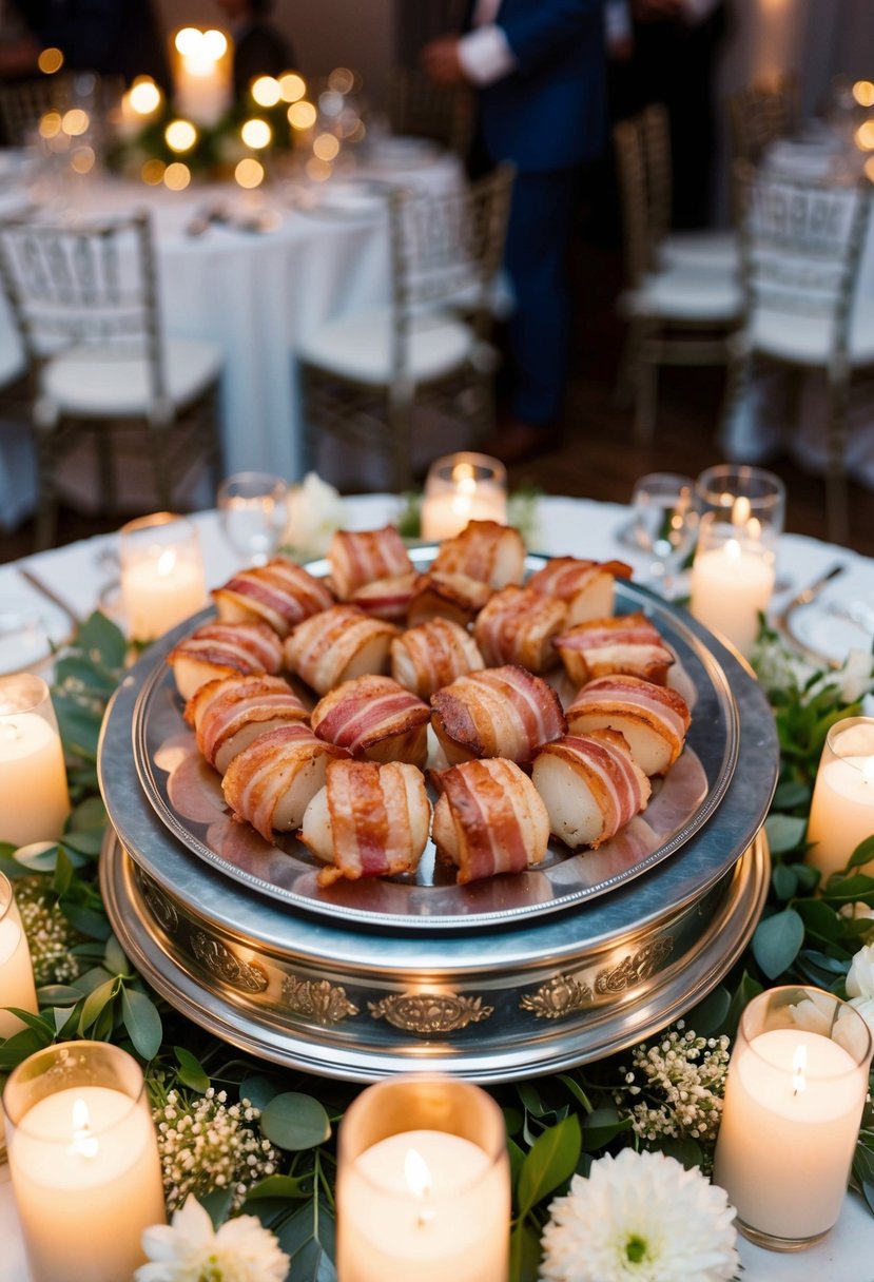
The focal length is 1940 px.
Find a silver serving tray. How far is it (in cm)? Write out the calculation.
Pixel: (433, 885)
Edges: (116, 823), (725, 788)
Size in pixels = √((725 - 116)² + (823 - 788)²) = 610 px
Actual size ≈ 29.0 cm
Depth = focal length · actual size / size in pixels = 1940 · 29.0 / 610 = 92.2 cm
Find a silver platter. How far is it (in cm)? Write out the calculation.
Pixel: (439, 966)
Edges: (131, 950), (756, 919)
Size in pixels = √((756 - 131)² + (950 - 919)²) = 626 px
Actual size ≈ 28.5 cm
Depth = focal length · actual size / size in pixels = 1940 · 28.5 / 626 = 88.3 cm
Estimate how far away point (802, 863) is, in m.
1.050
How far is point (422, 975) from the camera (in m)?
0.848
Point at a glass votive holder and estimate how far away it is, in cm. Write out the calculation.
Pixel: (791, 1115)
Edges: (776, 1248), (809, 990)
Size in pixels = √((809 - 776)² + (1248 - 990)²) = 260 px
Actual size ≈ 11.3 cm
Depth = focal length · actual size / size in pixels = 1940 · 11.3 / 260 = 84.3 cm
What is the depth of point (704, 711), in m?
1.020
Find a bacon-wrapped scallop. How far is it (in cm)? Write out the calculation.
Pixel: (497, 716)
Edges: (431, 721), (560, 711)
Size in pixels = √((560 - 431)² + (721 - 711)²) = 129 px
Actual size ≈ 6.4 cm
Depth = focal length · actual size / size in pixels = 1940 · 6.4 / 129 = 96.2 cm
